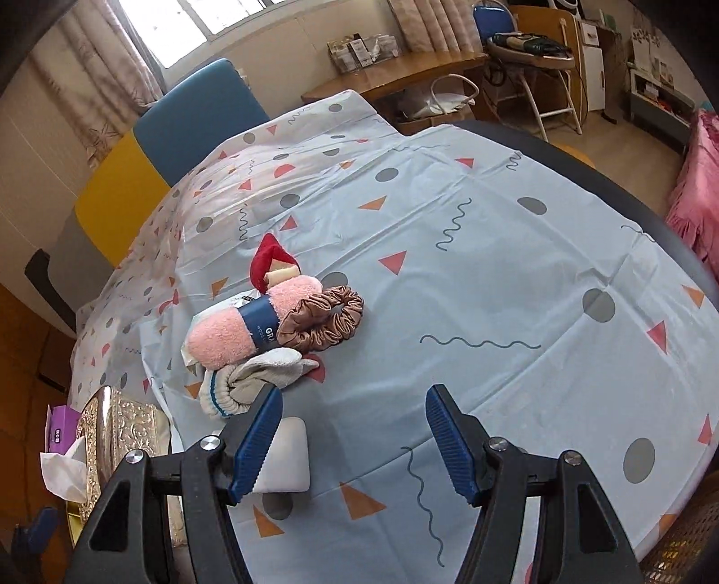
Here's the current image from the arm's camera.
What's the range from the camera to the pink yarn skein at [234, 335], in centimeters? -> 20.5 cm
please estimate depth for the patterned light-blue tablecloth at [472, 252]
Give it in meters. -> 0.222 m
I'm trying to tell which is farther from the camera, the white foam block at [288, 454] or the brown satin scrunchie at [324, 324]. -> The brown satin scrunchie
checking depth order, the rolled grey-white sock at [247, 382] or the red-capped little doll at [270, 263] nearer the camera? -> The rolled grey-white sock
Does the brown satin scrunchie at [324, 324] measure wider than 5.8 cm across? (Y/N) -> N
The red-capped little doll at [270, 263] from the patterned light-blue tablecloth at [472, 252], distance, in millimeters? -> 192 mm
